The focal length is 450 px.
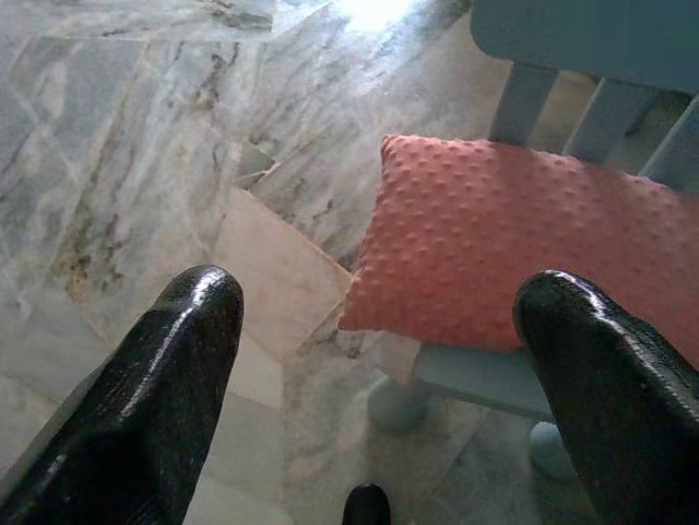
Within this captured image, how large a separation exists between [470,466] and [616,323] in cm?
71.0

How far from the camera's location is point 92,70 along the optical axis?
1.10 meters

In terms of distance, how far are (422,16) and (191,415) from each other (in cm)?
133.7

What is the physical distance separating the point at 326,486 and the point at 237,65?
973 mm

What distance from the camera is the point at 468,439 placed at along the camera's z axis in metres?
0.71

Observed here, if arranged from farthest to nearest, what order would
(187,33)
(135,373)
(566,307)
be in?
(187,33) → (566,307) → (135,373)

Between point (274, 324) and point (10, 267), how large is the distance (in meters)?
0.53

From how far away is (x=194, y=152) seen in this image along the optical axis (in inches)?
38.69

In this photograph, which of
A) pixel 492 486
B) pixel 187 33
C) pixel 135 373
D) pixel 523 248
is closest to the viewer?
pixel 135 373

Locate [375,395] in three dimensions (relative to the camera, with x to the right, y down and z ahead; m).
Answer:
(0.031, 0.208, 0.682)

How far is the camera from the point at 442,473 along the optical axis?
0.69 meters

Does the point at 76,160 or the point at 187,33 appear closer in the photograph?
the point at 76,160

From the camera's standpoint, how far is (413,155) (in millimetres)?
520

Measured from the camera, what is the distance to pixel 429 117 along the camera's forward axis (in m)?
1.04

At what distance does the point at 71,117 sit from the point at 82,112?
0.088 ft

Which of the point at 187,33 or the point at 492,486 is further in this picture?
the point at 187,33

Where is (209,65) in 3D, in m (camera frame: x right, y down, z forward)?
(-0.366, -0.489, 1.115)

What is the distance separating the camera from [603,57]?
42.2 cm

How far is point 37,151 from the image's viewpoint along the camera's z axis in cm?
98.4

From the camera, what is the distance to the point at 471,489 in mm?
680

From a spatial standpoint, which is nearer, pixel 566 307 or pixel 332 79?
pixel 566 307

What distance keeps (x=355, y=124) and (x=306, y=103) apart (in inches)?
5.27

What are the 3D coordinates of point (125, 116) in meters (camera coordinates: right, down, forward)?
(-0.536, -0.333, 1.032)
